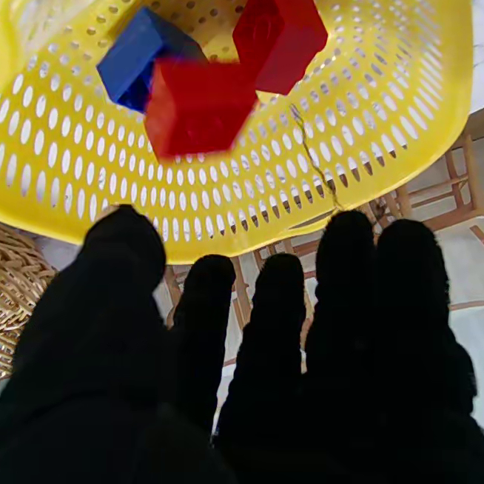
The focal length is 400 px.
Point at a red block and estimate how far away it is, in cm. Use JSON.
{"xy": [280, 35], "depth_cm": 14.3}
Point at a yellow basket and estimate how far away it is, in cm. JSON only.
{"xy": [46, 155], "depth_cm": 16.3}
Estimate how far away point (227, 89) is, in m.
0.15
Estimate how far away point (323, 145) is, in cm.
21.5
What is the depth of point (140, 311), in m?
0.07
